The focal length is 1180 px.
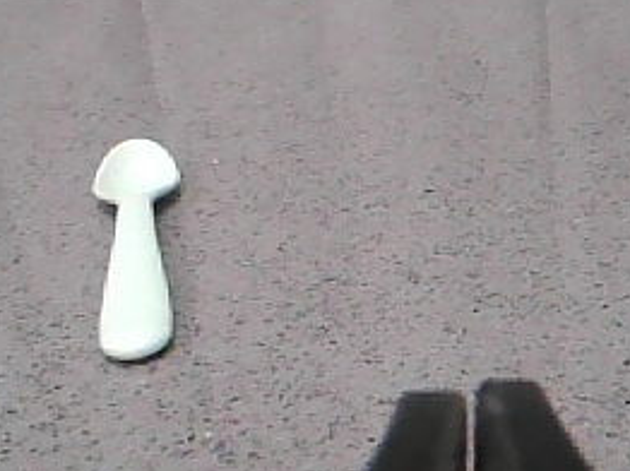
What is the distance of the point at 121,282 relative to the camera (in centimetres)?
40.2

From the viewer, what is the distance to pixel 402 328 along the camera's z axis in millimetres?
374

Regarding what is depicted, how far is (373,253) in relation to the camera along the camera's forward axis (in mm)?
421

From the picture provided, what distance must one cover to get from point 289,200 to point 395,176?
0.146 ft

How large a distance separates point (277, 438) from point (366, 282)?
0.088m

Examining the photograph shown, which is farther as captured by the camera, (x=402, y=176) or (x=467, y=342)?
(x=402, y=176)

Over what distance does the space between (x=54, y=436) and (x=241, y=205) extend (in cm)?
15.0

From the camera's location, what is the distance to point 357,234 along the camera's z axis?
437 mm

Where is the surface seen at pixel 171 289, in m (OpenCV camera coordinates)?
(-0.047, 0.018, 0.412)

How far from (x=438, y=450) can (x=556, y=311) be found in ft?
0.915

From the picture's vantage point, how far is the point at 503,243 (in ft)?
1.376

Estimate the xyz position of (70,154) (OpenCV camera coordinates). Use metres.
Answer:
(-0.105, -0.035, 0.535)

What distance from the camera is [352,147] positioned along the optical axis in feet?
1.694

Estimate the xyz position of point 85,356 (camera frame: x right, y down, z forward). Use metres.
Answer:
(-0.069, 0.036, 0.378)

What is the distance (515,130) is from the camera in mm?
518

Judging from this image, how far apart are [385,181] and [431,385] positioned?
5.94 inches

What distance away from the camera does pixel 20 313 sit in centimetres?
40.7

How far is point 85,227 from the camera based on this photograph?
0.465 meters

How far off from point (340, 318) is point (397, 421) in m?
0.275
